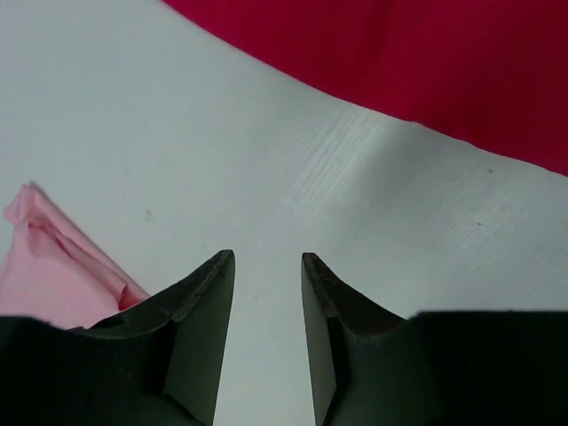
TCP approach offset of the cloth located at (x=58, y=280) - 12.3cm
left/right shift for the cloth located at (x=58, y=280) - 26.5cm left
